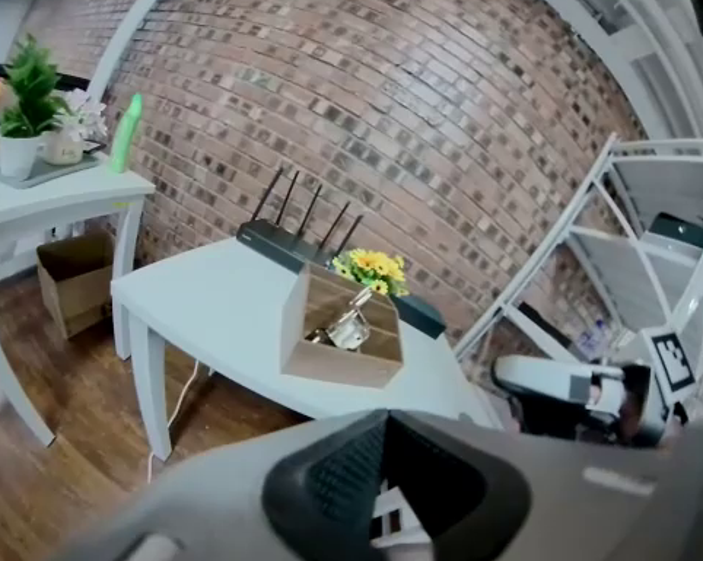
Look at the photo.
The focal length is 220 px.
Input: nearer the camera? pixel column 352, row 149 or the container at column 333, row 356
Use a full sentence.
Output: In the comparison between pixel column 352, row 149 and the container at column 333, row 356, the closer to the camera is the container at column 333, row 356.
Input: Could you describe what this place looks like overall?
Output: It's an indoor room with a brick wall and a wood-look floor, seen through a wide, tilted lens. White tables stand along the wall holding plants, flowers, an open box and a black device with antennas, and a white shelf rack is on the right. Part of a gripper fills the bottom of the view.
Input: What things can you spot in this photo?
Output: I can see white tables, a black device with antennas, yellow flowers, an open box with a shiny metallic object in it, a green upright object, potted plants, a cardboard box on the floor, a white shelf rack and a black-and-white marker.
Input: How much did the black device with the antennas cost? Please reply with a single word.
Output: Unknown
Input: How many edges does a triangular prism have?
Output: A triangular prism has nine edges.
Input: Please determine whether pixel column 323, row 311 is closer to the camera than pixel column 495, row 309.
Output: yep
